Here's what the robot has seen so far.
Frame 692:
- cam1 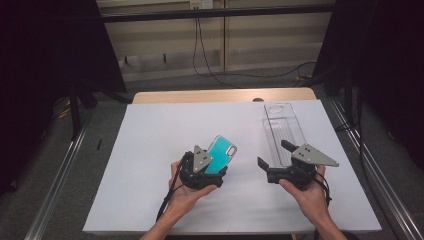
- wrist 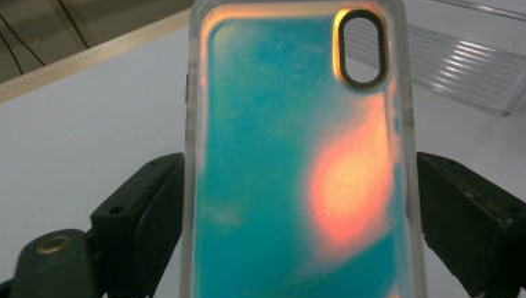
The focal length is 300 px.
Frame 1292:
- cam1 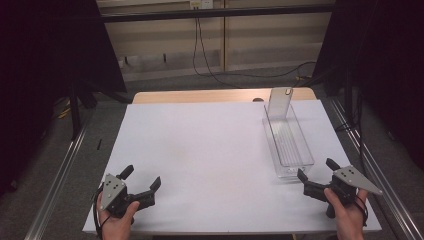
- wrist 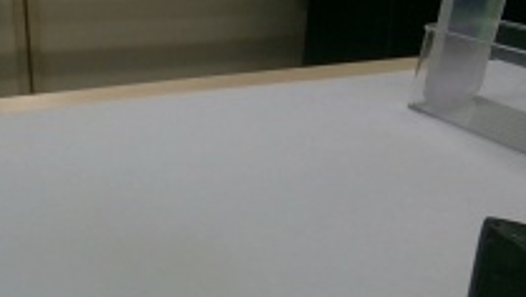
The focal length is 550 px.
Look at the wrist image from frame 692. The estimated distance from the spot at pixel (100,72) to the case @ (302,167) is 32.3 cm.
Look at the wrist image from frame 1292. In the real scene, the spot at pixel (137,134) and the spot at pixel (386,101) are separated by 25.3 cm, point to point.
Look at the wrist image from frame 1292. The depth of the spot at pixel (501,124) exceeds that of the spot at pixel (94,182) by 14.2 cm.
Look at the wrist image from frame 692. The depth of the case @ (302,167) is 8.5 cm.
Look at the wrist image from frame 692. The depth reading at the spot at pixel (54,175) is 23.3 cm.
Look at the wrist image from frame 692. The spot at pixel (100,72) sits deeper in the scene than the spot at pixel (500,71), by 7.4 cm.
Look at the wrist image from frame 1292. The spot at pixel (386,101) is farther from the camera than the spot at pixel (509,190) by 14.9 cm.
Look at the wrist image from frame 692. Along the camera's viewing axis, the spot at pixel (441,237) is 8.0 cm out.
